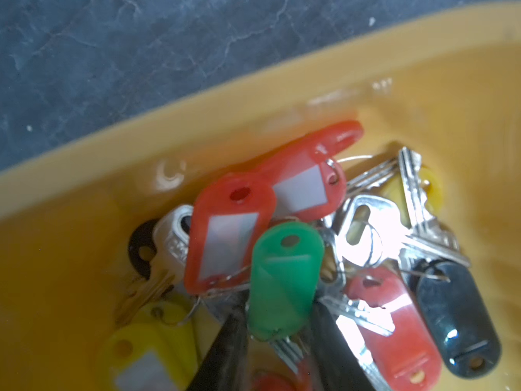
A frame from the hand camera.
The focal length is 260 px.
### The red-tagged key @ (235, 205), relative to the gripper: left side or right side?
left

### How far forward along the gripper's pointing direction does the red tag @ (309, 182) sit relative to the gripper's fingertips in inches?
0.4 inches

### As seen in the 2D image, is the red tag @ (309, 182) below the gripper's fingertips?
no

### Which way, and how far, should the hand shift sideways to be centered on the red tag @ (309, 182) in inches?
right by 0.4 inches

